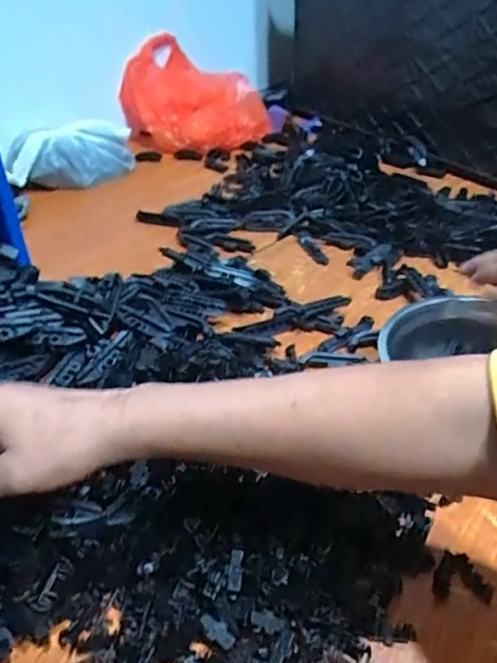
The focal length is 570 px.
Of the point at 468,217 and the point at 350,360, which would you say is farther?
the point at 468,217

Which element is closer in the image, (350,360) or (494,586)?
(494,586)

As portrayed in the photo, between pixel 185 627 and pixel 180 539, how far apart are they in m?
0.060

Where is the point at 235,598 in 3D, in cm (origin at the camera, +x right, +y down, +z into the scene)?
(-0.9, 17.8, 37.9)

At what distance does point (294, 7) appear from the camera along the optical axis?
133.9cm

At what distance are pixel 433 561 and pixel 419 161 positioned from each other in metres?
0.840

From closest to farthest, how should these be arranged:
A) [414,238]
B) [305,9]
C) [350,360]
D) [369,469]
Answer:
1. [369,469]
2. [350,360]
3. [414,238]
4. [305,9]

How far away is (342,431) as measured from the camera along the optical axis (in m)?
0.314

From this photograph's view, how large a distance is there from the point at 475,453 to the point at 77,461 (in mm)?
221

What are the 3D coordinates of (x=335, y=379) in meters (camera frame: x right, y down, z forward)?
(0.050, 0.027, 0.328)

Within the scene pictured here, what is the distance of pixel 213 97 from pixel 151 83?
0.458 ft

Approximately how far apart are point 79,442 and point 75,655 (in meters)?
0.146

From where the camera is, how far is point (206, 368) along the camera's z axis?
476 millimetres

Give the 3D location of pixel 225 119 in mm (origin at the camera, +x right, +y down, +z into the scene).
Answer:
(-45, -414, 1132)

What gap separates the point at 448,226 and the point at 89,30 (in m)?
0.851

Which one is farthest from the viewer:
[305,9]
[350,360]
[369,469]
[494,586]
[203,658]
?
[305,9]

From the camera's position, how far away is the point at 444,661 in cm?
36.2

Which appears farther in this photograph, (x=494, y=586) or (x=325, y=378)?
(x=494, y=586)

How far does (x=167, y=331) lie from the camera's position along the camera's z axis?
596 mm

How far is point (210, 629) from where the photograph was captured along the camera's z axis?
36.7 centimetres

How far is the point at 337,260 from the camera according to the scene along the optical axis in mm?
786

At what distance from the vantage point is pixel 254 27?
1.481 m

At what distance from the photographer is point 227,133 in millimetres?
1129
